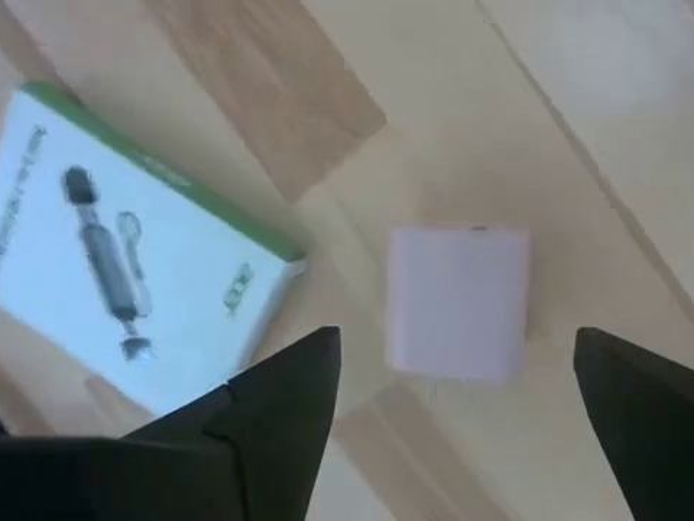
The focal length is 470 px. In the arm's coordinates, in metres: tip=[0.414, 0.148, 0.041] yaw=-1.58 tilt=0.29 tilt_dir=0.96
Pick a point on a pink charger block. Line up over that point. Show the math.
Pink charger block: pixel (457, 303)
Spot straight below the gripper: (473, 309)
Offset right in the image: about -0.005 m
Offset up in the image: about 0.001 m
Image right, in the arm's axes = (cos(yaw), sin(yaw)) = (cos(-1.58), sin(-1.58)) = (-0.009, -1.000)
Image up, in the arm's axes = (-sin(yaw), cos(yaw)) = (1.000, -0.009)
Move = offset right * image right + offset up * image up = -0.005 * (-0.009, -1.000) + 0.001 * (1.000, -0.009) = (0.001, 0.005) m
Goal = tip + move = (0.414, 0.148) + (0.001, 0.005) = (0.415, 0.153) m
Distance to move = sqrt(0.001^2 + 0.005^2) = 0.005 m
Lined up before moving (within 0.02 m)? 0.005 < 0.02, so yes
